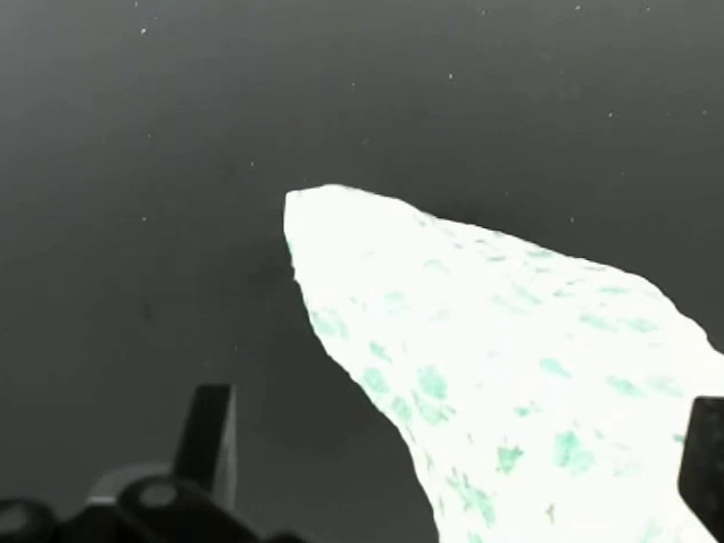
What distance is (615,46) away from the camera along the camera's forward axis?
0.445 metres

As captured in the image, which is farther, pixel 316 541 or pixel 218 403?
pixel 316 541

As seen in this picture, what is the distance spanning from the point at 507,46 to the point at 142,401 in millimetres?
278

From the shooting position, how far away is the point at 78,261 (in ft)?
1.470

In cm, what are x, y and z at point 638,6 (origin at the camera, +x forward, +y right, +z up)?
(44.1, 13.9, 13.4)

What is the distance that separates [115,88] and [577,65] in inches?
9.39

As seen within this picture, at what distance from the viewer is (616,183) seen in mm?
463

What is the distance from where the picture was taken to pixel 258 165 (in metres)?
0.444

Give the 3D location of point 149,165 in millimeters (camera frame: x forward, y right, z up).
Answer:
(439, -113, 56)

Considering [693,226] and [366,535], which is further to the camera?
[366,535]

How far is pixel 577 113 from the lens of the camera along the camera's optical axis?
45.2cm

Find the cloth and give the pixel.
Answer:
(518, 400)

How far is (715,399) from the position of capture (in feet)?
0.500

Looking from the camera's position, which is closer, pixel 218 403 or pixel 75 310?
pixel 218 403

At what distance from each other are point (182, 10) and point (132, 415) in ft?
0.735

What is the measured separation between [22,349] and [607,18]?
0.360 metres

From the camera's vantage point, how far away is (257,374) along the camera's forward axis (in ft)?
1.551

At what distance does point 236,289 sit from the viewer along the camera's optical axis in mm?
459
